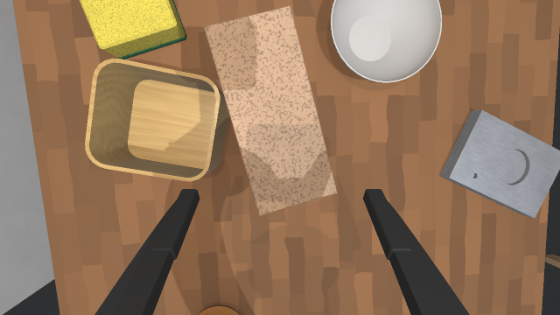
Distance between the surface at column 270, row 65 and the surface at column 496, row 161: 11.2in
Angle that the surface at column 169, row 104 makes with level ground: 0 deg
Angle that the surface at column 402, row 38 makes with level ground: 40 deg
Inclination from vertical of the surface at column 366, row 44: 90 deg
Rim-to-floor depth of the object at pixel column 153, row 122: 2.1in
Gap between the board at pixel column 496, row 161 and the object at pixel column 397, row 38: 3.8in
